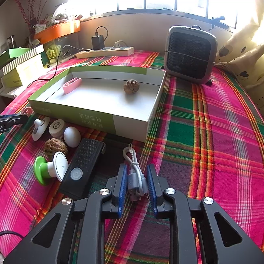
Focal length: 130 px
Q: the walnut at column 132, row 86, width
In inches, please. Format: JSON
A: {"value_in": 1.1}
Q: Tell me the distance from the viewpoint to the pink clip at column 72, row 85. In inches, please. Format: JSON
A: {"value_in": 8.9}
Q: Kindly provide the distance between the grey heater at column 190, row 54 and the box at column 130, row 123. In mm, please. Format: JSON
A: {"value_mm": 215}
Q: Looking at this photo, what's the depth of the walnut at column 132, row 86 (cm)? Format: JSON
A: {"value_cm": 19.7}
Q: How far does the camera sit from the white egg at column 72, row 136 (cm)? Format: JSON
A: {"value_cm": 13.2}
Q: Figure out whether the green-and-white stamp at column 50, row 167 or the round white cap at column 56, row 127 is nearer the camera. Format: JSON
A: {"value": "green-and-white stamp"}
